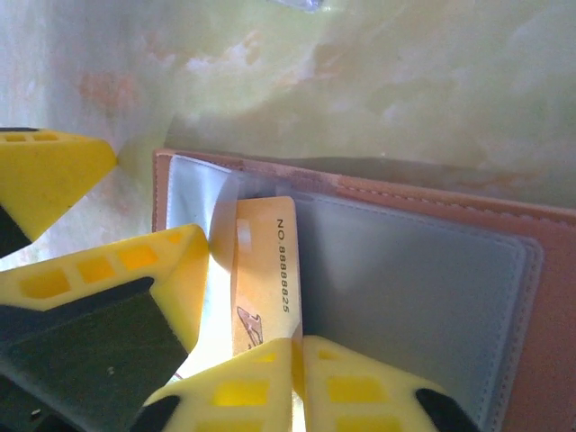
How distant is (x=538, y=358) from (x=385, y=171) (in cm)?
5.0

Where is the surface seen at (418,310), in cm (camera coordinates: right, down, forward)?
(3.0, 2.2, 8.2)

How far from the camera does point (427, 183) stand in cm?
8.1

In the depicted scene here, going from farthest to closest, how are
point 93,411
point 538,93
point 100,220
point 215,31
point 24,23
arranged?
point 24,23
point 100,220
point 215,31
point 93,411
point 538,93

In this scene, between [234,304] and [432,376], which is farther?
[234,304]

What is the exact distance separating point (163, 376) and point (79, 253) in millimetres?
46

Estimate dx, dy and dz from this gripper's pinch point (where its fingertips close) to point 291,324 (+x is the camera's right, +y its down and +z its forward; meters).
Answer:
(-0.002, -0.005, 0.008)

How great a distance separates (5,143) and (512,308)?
19.9cm

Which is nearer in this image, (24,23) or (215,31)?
(215,31)

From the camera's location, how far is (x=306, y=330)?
109 millimetres

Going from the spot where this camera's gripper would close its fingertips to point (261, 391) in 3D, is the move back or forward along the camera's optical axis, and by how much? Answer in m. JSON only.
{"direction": "back", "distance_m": 0.023}

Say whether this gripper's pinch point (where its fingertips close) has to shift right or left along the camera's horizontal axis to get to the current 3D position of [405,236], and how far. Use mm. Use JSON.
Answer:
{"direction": "right", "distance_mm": 25}

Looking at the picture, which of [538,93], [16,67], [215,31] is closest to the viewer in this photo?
[538,93]

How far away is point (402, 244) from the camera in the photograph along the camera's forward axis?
0.083 meters

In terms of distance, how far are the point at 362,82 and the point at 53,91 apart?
0.250 meters

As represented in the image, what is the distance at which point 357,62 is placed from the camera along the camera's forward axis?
88 millimetres

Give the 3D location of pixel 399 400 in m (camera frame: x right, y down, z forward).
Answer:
(0.019, 0.032, 0.060)

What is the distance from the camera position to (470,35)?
0.232 feet

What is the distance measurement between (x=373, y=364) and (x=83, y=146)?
0.567ft

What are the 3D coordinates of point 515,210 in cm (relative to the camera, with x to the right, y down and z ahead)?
(4.4, -0.1, 6.7)

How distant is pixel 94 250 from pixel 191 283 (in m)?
0.030

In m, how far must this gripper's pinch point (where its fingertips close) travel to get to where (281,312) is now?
0.014

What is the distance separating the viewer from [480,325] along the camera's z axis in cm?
7.3

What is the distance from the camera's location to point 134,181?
7.11 inches

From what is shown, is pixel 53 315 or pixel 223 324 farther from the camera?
pixel 223 324

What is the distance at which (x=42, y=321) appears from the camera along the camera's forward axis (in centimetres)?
7.6

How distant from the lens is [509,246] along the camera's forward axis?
0.222 ft
